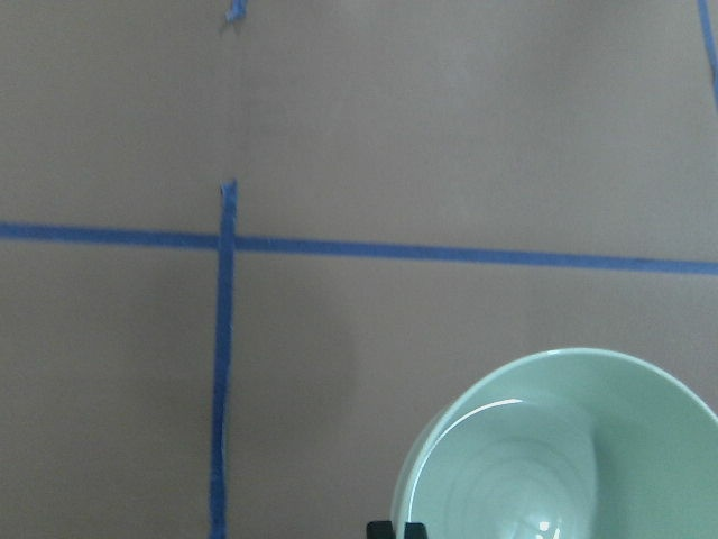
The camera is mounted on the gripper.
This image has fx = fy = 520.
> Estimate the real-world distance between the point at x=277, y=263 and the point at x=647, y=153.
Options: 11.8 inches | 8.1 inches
11.8 inches
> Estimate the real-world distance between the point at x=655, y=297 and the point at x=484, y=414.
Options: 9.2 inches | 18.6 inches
9.2 inches
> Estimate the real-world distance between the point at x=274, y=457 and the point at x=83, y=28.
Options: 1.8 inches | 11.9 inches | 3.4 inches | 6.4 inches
11.9 inches
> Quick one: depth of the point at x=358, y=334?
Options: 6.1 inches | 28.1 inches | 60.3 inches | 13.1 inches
13.1 inches
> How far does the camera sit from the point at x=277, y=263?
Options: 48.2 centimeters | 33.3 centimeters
33.3 centimeters
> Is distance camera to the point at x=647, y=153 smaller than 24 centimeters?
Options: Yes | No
No
